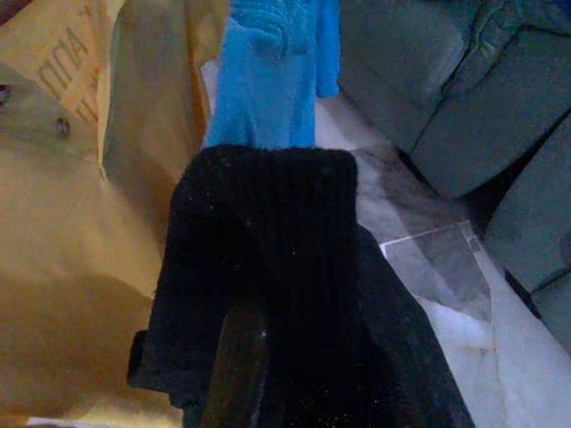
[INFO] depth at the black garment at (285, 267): 5.8 centimeters
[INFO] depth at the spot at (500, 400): 73.4 centimeters
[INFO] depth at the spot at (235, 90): 9.6 centimeters
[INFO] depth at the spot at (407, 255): 85.3 centimeters
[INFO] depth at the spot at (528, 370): 76.5 centimeters
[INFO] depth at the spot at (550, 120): 65.0 centimeters
